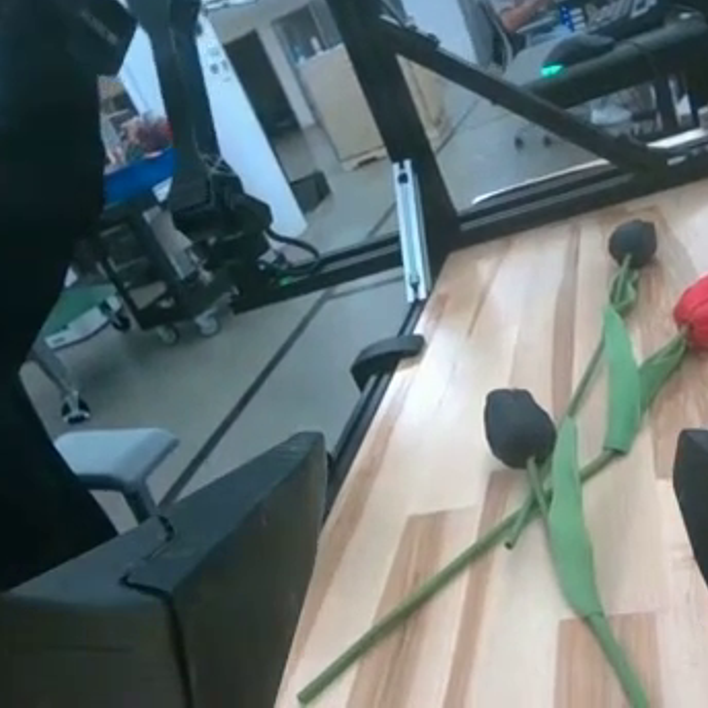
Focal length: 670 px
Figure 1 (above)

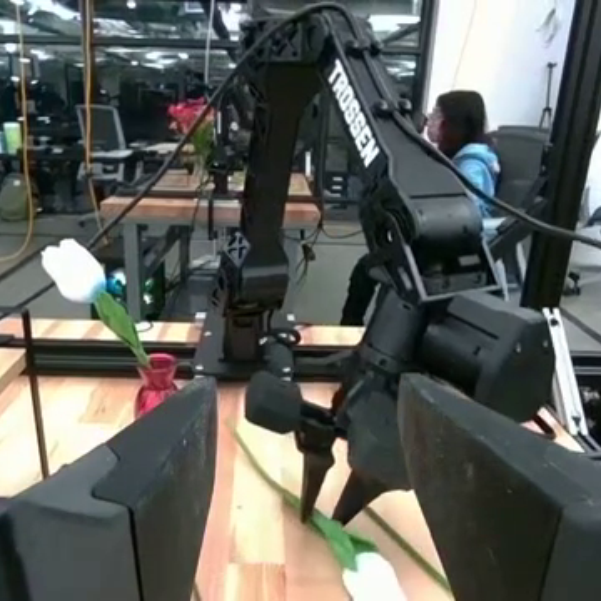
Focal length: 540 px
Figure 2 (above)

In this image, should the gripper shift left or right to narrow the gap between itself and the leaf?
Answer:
left
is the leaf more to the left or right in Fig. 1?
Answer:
right
